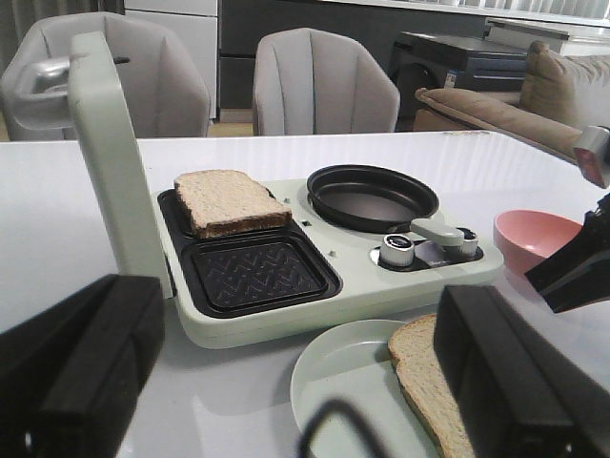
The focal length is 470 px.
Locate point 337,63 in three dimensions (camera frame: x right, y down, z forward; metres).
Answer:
(0.100, -0.454, 1.464)

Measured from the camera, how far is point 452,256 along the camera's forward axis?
498 millimetres

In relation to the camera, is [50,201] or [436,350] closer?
[436,350]

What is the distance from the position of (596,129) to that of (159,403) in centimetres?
42.9

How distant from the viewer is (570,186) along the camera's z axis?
2.935 ft

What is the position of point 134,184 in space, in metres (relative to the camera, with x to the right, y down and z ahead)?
(-0.105, -0.015, 0.290)

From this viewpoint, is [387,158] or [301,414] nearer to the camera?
[301,414]

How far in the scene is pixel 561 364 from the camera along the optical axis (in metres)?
0.083

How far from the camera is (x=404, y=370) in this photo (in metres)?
0.403

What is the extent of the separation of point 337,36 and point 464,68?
0.831 metres

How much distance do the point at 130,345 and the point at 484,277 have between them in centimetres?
46.0

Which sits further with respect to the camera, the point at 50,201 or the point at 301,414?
the point at 50,201

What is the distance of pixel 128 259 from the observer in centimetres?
30.9

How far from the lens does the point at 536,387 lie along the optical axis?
7.8 cm

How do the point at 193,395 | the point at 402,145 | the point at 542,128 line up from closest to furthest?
the point at 193,395
the point at 402,145
the point at 542,128

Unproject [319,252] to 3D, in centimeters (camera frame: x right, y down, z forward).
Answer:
(1.4, 4.3, 47.2)

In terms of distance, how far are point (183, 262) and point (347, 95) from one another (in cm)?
114.5

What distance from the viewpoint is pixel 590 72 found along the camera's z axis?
1.838 metres

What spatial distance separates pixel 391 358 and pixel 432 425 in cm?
6.8

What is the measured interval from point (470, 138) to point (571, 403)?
43.87 inches

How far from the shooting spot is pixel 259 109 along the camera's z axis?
1.283m

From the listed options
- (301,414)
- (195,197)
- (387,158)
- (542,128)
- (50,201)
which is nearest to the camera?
(301,414)

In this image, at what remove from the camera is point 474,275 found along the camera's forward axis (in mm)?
480
